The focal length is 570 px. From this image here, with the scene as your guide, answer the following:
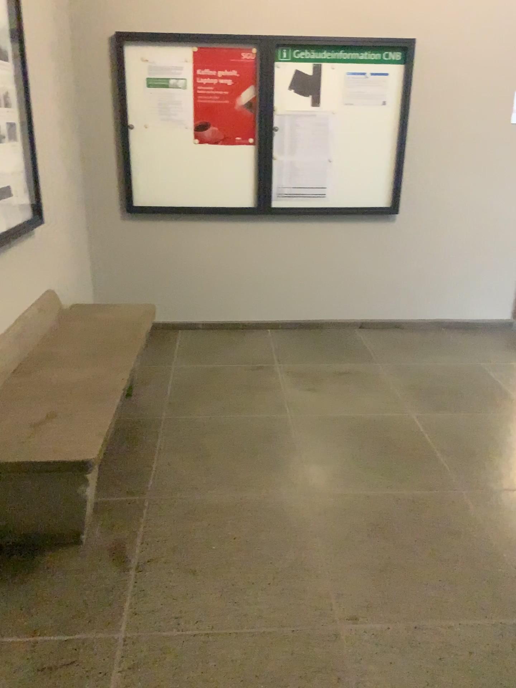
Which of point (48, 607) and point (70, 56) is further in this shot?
point (70, 56)

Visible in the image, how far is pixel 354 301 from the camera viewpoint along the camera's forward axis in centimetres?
439

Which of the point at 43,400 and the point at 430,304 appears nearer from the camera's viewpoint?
the point at 43,400

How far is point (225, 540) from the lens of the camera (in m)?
2.16

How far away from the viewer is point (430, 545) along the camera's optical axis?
2.14 meters

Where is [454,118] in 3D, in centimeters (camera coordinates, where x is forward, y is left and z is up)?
(394, -136, 151)

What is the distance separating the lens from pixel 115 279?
13.8ft

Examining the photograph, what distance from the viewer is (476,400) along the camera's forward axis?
3.28 meters

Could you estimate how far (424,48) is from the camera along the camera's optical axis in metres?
3.78

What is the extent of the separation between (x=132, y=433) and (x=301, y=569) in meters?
1.22

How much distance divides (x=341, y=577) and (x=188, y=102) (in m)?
3.11

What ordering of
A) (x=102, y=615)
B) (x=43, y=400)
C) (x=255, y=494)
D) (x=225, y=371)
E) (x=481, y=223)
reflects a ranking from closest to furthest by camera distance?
(x=102, y=615), (x=43, y=400), (x=255, y=494), (x=225, y=371), (x=481, y=223)

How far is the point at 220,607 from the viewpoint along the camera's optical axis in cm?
185

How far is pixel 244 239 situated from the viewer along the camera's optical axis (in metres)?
4.15

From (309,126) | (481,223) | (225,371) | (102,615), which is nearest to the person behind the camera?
(102,615)

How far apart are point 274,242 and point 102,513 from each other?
2.46 metres

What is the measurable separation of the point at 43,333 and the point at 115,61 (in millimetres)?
1953

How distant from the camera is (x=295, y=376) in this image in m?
3.57

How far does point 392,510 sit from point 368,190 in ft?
8.19

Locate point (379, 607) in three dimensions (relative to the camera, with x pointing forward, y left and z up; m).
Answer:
(1.86, -0.40, -0.88)

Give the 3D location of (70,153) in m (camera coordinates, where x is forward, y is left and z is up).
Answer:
(3.52, 1.15, 1.13)

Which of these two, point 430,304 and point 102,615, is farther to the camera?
point 430,304

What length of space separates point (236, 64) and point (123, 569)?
10.3ft
